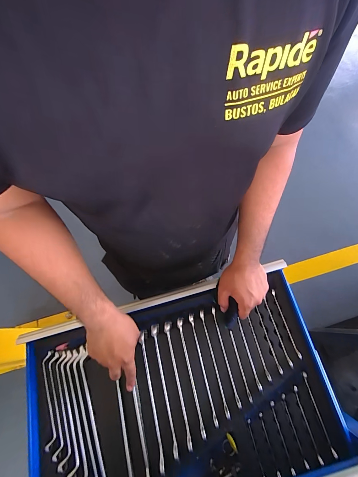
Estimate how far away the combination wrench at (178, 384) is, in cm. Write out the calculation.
Edge pixels: (166, 322), (189, 451)
Physical size across the view ≈ 27.0 cm
Size in the image = √((189 − 166)² + (451 − 322)²) = 131 px
Focal length ≈ 230 px
Distance = focal length × physical size ÷ size in the image = 230 × 27.0 ÷ 131 = 47.4 cm
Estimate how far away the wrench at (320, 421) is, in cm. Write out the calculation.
Edge pixels: (304, 371), (332, 461)
Physical size across the view ≈ 18.5 cm
Size in the image = √((332 − 304)² + (461 − 371)²) = 94 px
Distance = focal length × physical size ÷ size in the image = 230 × 18.5 ÷ 94 = 45.3 cm
